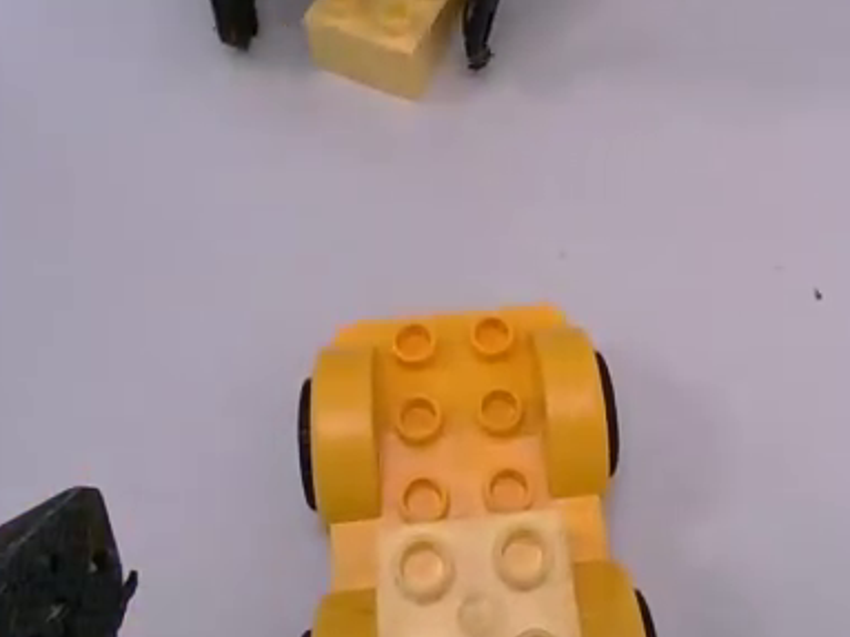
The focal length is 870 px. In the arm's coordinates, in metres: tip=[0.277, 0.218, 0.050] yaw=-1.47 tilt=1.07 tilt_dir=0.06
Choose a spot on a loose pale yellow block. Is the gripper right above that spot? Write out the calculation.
Loose pale yellow block: at (385, 23)
Where the gripper would land: (522, 620)
Error right in the picture ≈ -0.037 m
Error up in the picture ≈ 0.149 m
Picture right, in the arm's axes = (cos(yaw), sin(yaw)) = (cos(-1.47), sin(-1.47)) = (0.101, -0.995)
Picture up, in the arm's axes = (-sin(yaw), cos(yaw)) = (0.995, 0.101)
Move = error right × picture right + error up × picture up = -0.037 × (0.101, -0.995) + 0.149 × (0.995, 0.101) = (0.145, 0.052) m
Goal = tip + move = (0.277, 0.218) + (0.145, 0.052) = (0.422, 0.270) m
Length of the move = √(0.145² + 0.052²) = 0.154 m
Lined up (within 0.02 m)? 0.154 ≥ 0.02, so no
